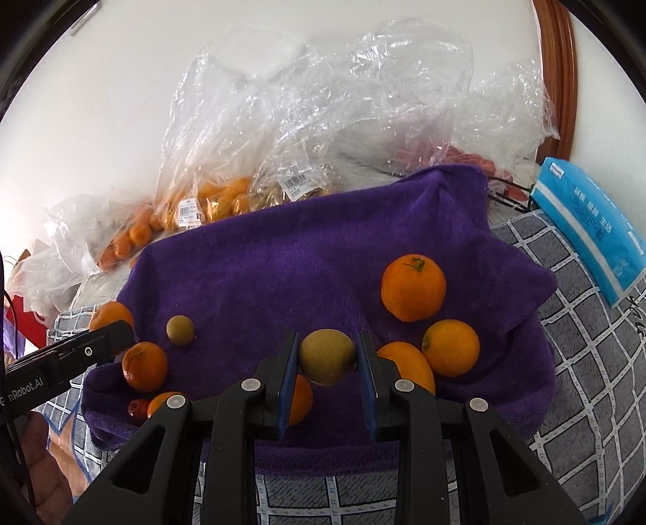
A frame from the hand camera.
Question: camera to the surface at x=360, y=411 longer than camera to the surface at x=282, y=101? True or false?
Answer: False.

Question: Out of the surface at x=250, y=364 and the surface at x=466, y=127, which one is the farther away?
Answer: The surface at x=466, y=127.

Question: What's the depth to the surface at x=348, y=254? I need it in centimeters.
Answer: Approx. 20.5cm.

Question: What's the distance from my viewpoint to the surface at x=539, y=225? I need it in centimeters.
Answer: Approx. 17.6cm.

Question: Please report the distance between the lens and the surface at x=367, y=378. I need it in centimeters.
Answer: Approx. 8.2cm.

